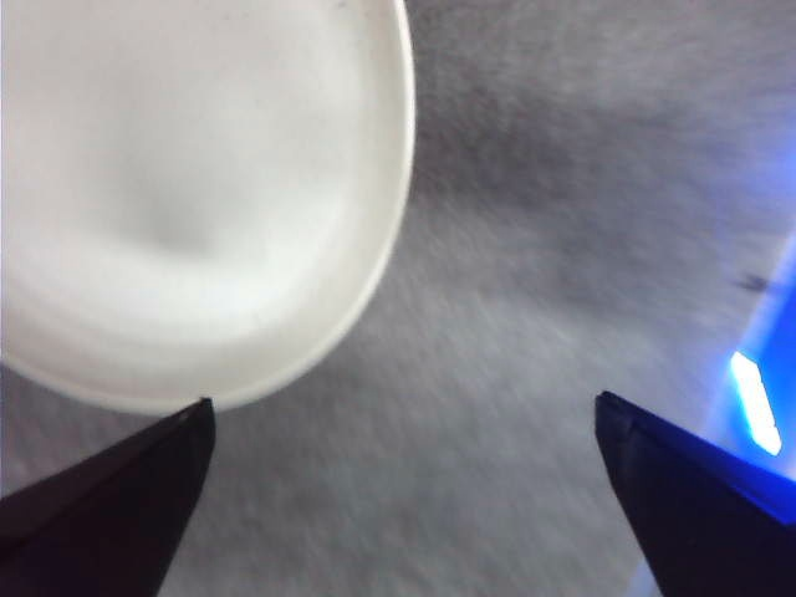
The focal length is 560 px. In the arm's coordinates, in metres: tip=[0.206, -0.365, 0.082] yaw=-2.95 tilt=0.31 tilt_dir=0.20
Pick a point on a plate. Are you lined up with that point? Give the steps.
Plate: at (208, 154)
Spot straight below the gripper: (470, 324)
Offset right in the picture ≈ -0.077 m
Offset up in the picture ≈ 0.053 m
Picture right, in the arm's axes = (cos(yaw), sin(yaw)) = (cos(-2.95), sin(-2.95)) = (-0.982, -0.190)
Picture up, in the arm's axes = (-sin(yaw), cos(yaw)) = (0.190, -0.982)
Move = offset right × picture right + offset up × picture up = -0.077 × (-0.982, -0.190) + 0.053 × (0.190, -0.982) = (0.086, -0.037) m
Goal = tip + move = (0.206, -0.365) + (0.086, -0.037) = (0.292, -0.402) m
Length of the move = √(0.086² + (-0.037)²) = 0.094 m
Lined up (within 0.02 m)? 0.094 ≥ 0.02, so no
